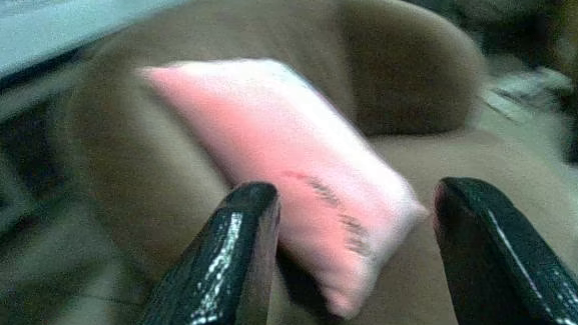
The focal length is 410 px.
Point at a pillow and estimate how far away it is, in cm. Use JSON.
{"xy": [281, 160], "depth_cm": 50.2}
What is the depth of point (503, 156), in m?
0.848
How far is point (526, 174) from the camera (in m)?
0.799
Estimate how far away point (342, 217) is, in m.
0.490
